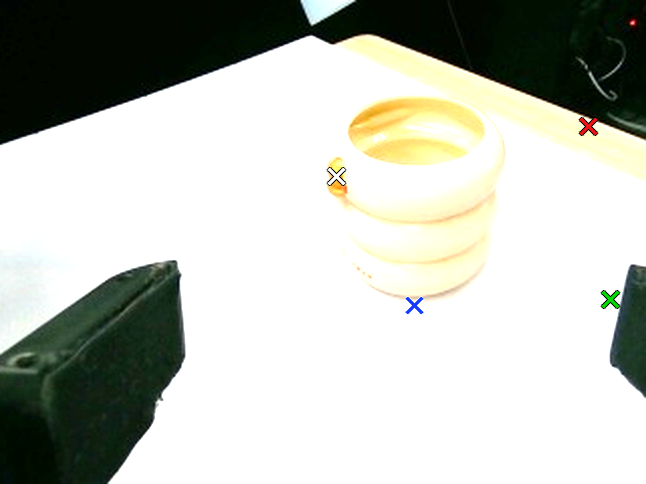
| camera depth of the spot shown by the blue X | 28.1cm |
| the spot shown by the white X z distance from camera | 24.0cm |
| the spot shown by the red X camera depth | 43.2cm |
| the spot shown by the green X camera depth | 26.4cm |
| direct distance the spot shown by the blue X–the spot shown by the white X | 10.2cm |
